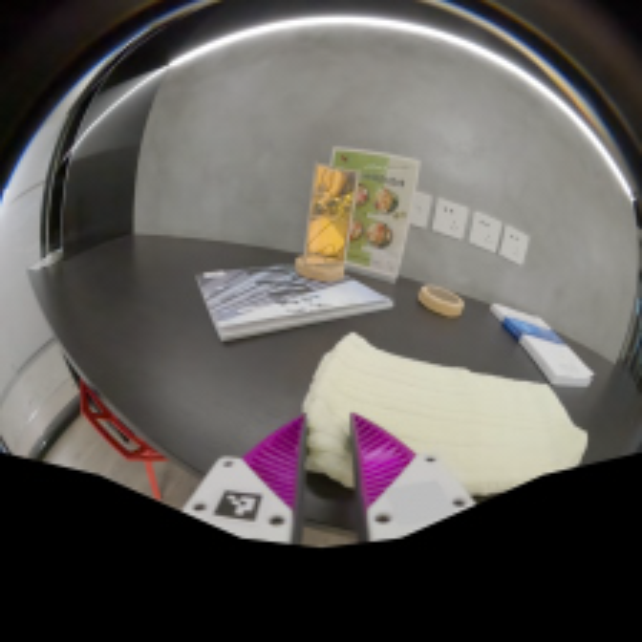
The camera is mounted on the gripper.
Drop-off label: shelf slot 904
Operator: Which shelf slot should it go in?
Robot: It should go in shelf slot 904.
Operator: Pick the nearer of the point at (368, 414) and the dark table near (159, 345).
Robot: The point at (368, 414).
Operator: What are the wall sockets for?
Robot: Plugging in electrical devices
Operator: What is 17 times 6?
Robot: 102
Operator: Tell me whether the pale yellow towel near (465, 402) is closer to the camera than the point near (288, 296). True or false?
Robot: True.
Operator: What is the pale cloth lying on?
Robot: The pale cloth is lying on the dark table.
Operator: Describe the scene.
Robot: A gripper with purple fingers is at a dark table with a pale yellow cloth on it. A glossy book or magazine, upright printed signs, a round wooden-looking item and a white and blue item are also on the table. Behind it is a grey wall with white sockets and a bright strip of light above.
